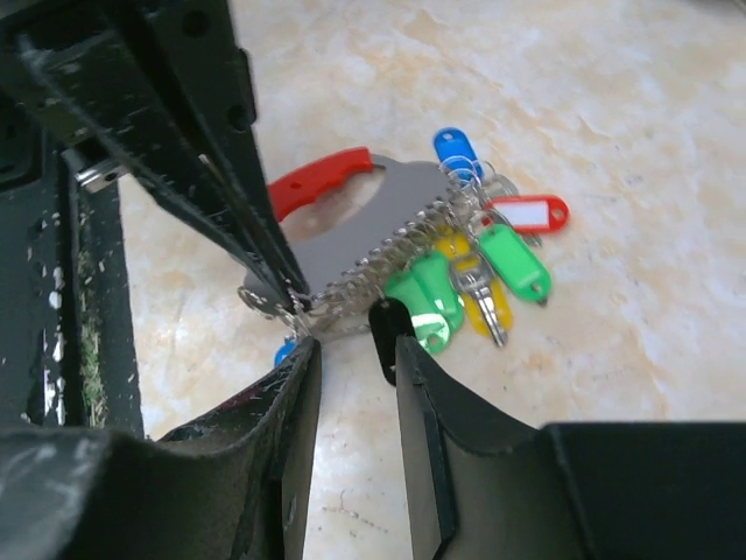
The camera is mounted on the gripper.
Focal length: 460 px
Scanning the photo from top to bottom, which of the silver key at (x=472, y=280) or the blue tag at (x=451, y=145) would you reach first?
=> the blue tag
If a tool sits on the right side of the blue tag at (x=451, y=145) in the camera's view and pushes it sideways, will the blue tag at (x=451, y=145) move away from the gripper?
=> no
